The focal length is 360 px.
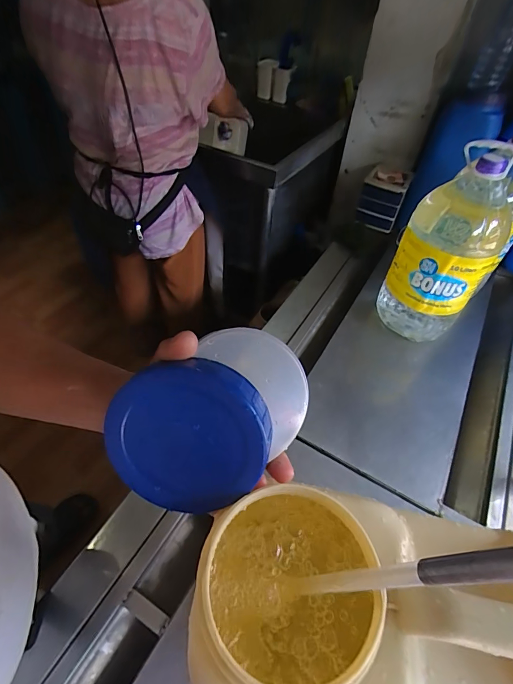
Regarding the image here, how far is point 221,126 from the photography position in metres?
1.30

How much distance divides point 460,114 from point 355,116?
37.1 centimetres

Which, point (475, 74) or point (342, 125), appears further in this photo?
point (342, 125)

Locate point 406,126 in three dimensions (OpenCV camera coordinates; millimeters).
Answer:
(546, -784, 1330)

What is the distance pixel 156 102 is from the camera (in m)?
0.89

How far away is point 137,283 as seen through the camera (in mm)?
1453

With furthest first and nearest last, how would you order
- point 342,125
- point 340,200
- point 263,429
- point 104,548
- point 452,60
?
point 340,200
point 342,125
point 452,60
point 104,548
point 263,429

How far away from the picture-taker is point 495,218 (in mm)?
786

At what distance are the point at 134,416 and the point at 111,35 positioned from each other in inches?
35.98

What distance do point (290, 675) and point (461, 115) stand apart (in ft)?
4.58

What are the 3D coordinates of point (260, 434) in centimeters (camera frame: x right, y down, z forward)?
(0.3, 6.4, 25.1)

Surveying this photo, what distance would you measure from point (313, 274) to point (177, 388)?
0.95 m

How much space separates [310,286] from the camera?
1.09 m

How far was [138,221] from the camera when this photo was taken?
3.469 feet

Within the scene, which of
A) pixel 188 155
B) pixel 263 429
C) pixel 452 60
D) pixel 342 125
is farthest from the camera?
pixel 342 125

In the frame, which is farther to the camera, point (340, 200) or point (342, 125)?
point (340, 200)

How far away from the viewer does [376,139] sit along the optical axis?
1.39 m

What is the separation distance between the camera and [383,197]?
1282 millimetres

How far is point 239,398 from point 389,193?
1.25 m

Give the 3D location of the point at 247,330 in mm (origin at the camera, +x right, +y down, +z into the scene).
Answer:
(-7, -8, 288)

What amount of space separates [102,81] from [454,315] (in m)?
1.01

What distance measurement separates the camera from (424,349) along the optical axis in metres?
1.00

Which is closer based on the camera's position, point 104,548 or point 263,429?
point 263,429
